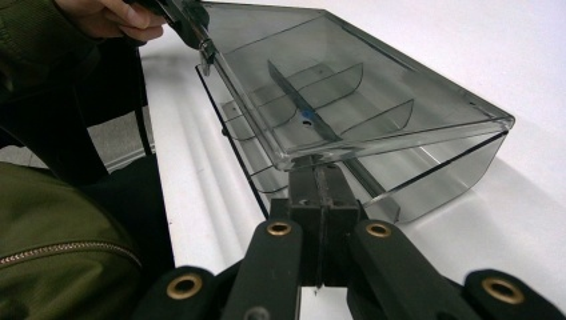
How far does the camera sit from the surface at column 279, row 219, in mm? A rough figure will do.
Approximately 72 mm

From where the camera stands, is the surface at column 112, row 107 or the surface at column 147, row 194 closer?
The surface at column 147, row 194

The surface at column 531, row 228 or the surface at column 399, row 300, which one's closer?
The surface at column 399, row 300

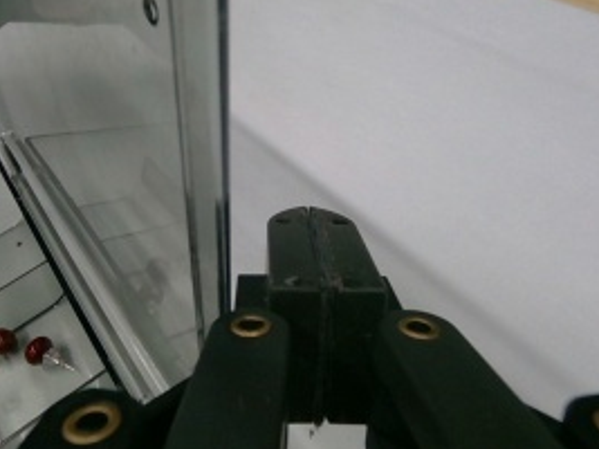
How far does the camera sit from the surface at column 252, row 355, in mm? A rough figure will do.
Approximately 62 mm

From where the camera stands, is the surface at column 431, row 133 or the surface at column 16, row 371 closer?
The surface at column 16, row 371

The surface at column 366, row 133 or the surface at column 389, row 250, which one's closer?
The surface at column 389, row 250

